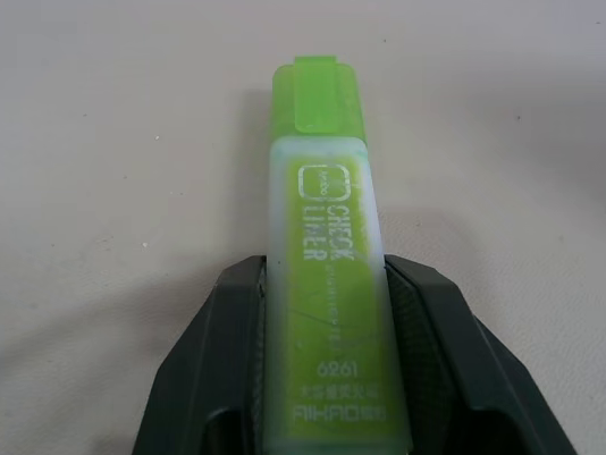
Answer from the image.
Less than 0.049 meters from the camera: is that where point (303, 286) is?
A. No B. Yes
A
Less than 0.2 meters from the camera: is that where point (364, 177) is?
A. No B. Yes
B
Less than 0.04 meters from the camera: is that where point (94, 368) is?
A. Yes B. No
B
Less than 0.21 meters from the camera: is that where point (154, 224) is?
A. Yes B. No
A
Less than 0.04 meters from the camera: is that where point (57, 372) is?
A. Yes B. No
B
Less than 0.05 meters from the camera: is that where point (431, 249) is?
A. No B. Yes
A
